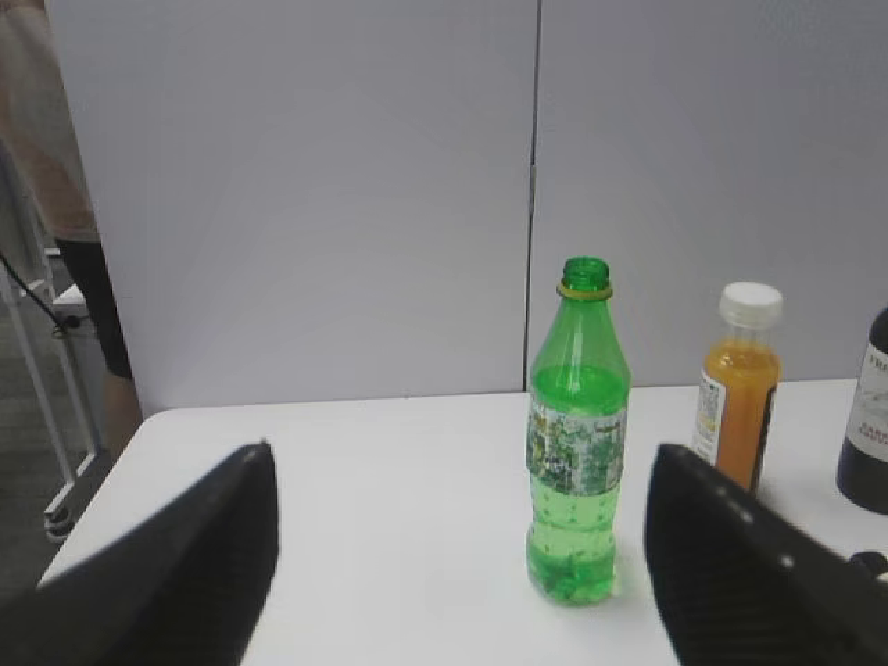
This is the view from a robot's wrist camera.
Operator: How far forward is the orange juice bottle at column 741, row 368, measured from the fingertips along where the gripper points? Use millimeters. No need to be exact. Format: JSON
Robot: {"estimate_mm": 326}
Operator: How far forward is the sprite bottle at column 580, row 380, measured from the fingertips along where the gripper points? Use millimeters. No need to be exact. Format: JSON
Robot: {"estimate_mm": 250}
Operator: Say whether the arm needs to shift left or right to align with the orange juice bottle at column 741, row 368. Format: JSON
Robot: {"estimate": "right"}
Operator: Would lining up on the sprite bottle at column 580, row 380 mean heading right? Format: JSON
Robot: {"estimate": true}
